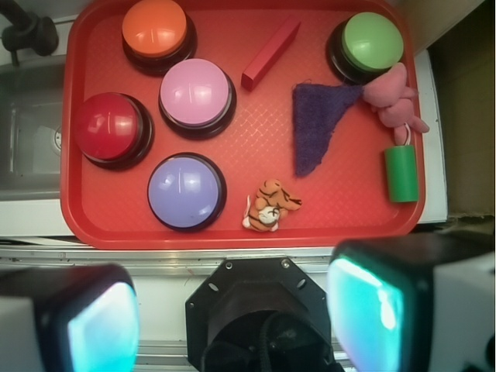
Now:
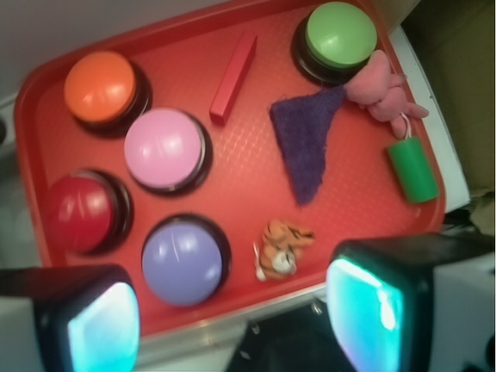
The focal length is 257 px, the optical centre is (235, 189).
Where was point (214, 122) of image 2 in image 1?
[243, 86]
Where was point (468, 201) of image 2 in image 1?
[444, 219]
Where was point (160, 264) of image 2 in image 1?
[164, 191]
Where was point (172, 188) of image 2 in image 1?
[192, 129]
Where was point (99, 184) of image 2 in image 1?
[130, 110]
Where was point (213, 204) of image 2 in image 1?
[222, 155]
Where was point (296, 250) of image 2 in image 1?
[282, 210]
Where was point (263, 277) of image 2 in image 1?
[247, 225]
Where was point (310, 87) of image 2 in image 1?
[333, 80]
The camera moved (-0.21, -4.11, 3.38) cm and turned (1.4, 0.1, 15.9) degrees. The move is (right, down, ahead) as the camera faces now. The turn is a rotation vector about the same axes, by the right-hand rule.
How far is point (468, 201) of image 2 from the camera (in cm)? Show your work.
Same point in image 1: (444, 219)
Lens distortion: too large to triangulate
Estimated depth ~ 26.6 cm
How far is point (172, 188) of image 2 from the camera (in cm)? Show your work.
Same point in image 1: (192, 129)
Lens distortion: small
Corrected for the turn = (192, 129) rotated by (-1.4, -0.1, -15.9) degrees = (178, 150)
Shift in y = 150 - 188 = -38 px
Pixels from centre = 150 - 189 = -39 px
Depth = (focal length * move down - pixels from centre * move ahead) / shift = (257 * (-4.11) - (-39) * 3.38) / (-38) = (-1056.27 - (-131.82)) / (-38) = -924.45 / (-38) = 24.3 cm
